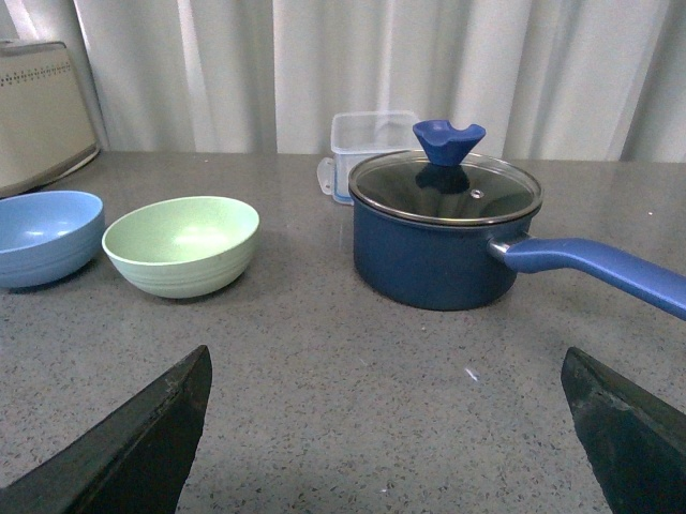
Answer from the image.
Give the along-axis distance from the fingertip plane to the pale green bowl near x=179, y=246. Give it in centimetres. Leave out the unit.
Answer:
30.3
how much further does the gripper need to advance to be level with the blue bowl near x=41, y=256
Give it in centimetres. Leave out the unit.
Answer:
23.7
Left or right of the gripper: the blue bowl near x=41, y=256?
Answer:
left
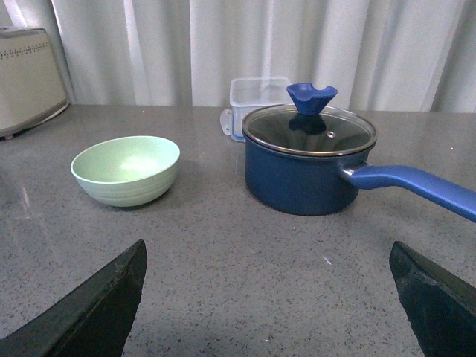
Give the along-axis distance from the fingertip plane to the pale green bowl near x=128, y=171. Give it in centimetres. Leave out the unit.
Answer:
30.4
Left or right of the gripper: the pale green bowl?
Answer:
left
